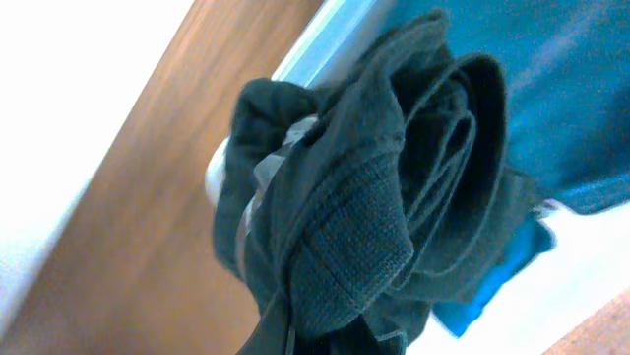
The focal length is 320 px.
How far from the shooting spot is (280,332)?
0.06 metres

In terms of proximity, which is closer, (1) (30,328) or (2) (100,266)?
(2) (100,266)

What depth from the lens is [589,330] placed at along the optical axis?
12.95 inches

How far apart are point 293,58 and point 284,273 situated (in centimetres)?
20.3

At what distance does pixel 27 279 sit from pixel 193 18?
18.74 inches

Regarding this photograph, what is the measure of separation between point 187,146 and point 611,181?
0.44 m

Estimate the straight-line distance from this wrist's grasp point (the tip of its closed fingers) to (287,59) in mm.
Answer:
197

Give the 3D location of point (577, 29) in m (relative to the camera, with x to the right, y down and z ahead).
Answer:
(0.182, -0.104, 0.221)

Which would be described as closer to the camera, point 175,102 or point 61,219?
point 175,102

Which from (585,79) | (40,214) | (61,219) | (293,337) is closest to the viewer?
(293,337)

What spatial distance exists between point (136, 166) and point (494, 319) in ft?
1.53

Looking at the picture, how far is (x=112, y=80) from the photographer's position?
1.285ft

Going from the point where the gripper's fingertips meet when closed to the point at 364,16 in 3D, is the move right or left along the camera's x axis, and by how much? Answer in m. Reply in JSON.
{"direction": "right", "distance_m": 0.041}

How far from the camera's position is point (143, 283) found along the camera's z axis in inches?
18.15

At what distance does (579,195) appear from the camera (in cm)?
23.8

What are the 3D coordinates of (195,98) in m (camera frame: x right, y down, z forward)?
(-0.159, -0.106, 0.420)

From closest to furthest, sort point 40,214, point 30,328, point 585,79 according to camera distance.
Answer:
point 585,79
point 40,214
point 30,328

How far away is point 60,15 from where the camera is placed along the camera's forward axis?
0.30m

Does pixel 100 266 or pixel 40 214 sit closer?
pixel 40 214

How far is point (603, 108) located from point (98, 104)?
1.668 ft

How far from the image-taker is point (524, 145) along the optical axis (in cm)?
24.6

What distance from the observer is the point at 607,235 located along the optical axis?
0.832 ft

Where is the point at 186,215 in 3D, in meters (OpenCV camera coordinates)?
(-0.177, 0.050, 0.436)

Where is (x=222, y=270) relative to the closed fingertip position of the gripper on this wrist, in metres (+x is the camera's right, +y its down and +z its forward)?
(-0.124, 0.090, 0.333)

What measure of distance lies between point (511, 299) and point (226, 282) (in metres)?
0.33

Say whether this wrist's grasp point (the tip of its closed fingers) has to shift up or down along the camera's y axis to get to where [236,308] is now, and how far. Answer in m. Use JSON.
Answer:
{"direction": "down", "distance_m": 0.140}

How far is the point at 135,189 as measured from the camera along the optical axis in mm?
452
